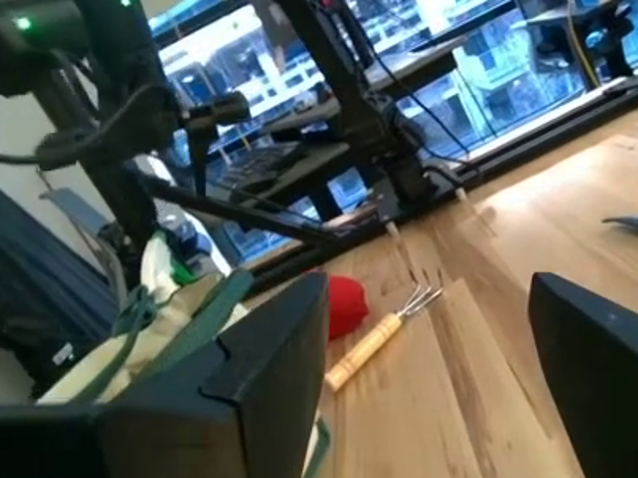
What's the horizontal offset of the wooden tool handle from the tool tip in this view? (Unit: metres)
Answer:
0.042m left
Along the approach axis only, how far from the fingertips to the wooden tool handle? (Unit: metres)
Answer:
around 0.277m
Please report the up or down distance, in the wrist camera image, between the gripper's pointing line and the wooden tool handle. (Unit: metres)
Answer:
0.233m down
